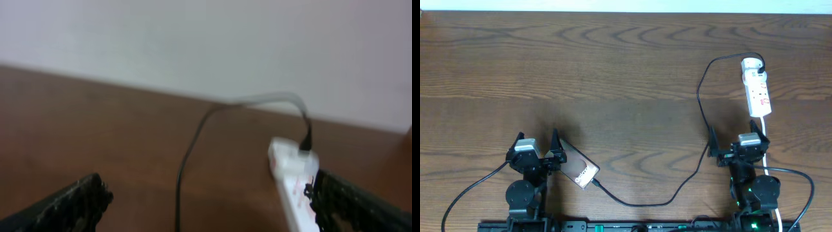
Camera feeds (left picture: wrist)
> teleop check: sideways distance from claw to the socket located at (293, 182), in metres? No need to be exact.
Right: 0.14 metres
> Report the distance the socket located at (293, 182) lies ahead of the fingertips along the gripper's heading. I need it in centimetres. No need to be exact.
Approx. 18 centimetres
